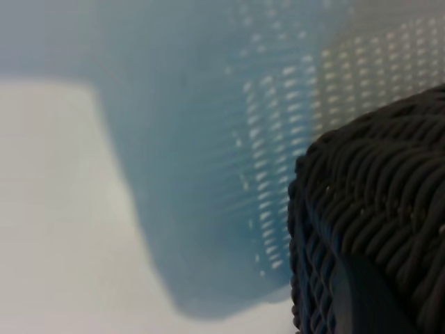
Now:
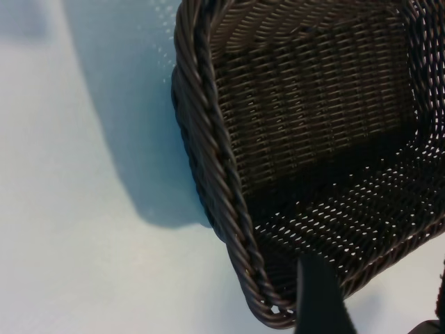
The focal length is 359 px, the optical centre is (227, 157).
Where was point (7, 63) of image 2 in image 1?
[72, 85]
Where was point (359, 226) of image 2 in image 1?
out of view
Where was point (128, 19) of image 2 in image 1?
[250, 33]
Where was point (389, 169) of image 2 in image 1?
out of view
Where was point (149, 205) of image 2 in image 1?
[216, 274]
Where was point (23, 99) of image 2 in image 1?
[86, 138]
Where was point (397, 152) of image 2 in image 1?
out of view
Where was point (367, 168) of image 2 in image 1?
out of view
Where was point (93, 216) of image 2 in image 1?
[147, 288]
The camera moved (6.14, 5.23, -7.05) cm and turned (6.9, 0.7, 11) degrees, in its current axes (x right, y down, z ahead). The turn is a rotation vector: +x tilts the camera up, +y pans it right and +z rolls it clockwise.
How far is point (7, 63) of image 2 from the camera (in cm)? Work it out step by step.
In image 1: (72, 85)
Lens distortion: small
Corrected for the turn = (72, 85) rotated by (-6.9, -0.7, -11) degrees = (62, 159)
Parallax in y = 159 - 63 = 96 px
Pixels from centre = 159 - 157 = 2 px
Depth = (focal length × move down - pixels from centre × move ahead) / parallax = (359 × 5.23 - 2 × (-7.05)) / 96 = (1877.57 - (-14.1)) / 96 = 1891.67 / 96 = 19.7 cm
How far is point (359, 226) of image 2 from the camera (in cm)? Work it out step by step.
In image 1: out of view, so can't triangulate
Depth by eye ≈ 26.7 cm
